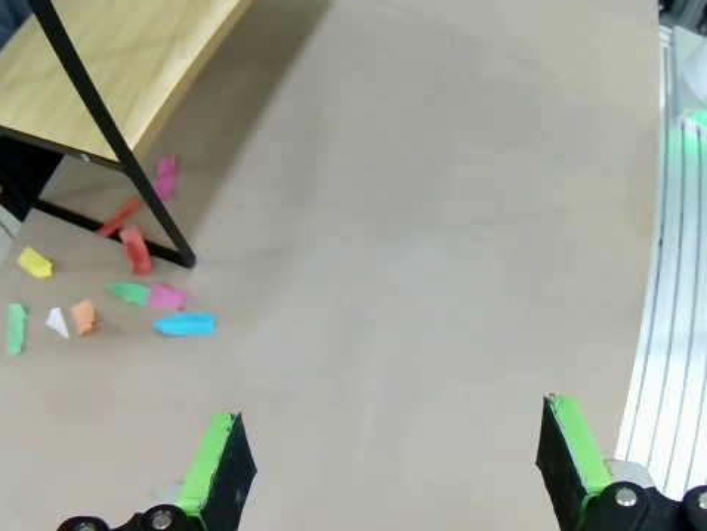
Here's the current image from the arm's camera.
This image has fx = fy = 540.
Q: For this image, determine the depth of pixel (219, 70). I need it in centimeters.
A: 55.8 cm
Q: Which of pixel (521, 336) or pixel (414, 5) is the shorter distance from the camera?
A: Pixel (521, 336)
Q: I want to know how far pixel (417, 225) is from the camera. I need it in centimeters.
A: 47.6 cm
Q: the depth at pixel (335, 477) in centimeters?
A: 39.1 cm
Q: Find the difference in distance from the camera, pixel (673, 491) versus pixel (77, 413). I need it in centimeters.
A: 8.9 cm
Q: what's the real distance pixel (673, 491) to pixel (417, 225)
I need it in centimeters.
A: 42.4 cm
